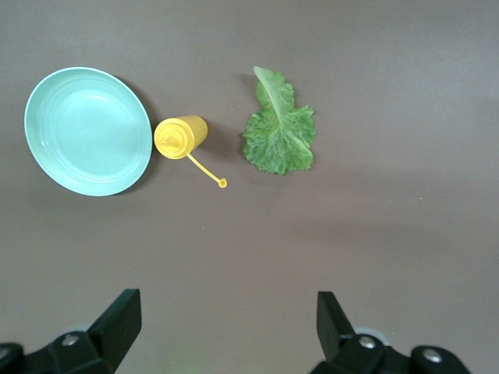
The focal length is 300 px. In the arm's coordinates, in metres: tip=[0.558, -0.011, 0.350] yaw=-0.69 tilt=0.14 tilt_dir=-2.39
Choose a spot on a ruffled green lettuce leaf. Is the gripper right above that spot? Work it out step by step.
Ruffled green lettuce leaf: at (278, 137)
Where the gripper would land: (246, 171)
Offset right in the picture ≈ 0.051 m
Offset up in the picture ≈ 0.058 m
Picture right, in the arm's axes = (cos(yaw), sin(yaw)) = (cos(-0.69), sin(-0.69)) = (0.771, -0.637)
Picture up, in the arm's axes = (-sin(yaw), cos(yaw)) = (0.637, 0.771)
Move = offset right × picture right + offset up × picture up = 0.051 × (0.771, -0.637) + 0.058 × (0.637, 0.771) = (0.076, 0.012) m
Target = tip + move = (0.558, -0.011) + (0.076, 0.012) = (0.634, 0.001) m
Length of the move = √(0.076² + 0.012²) = 0.077 m
Lined up (within 0.02 m)? 0.077 ≥ 0.02, so no
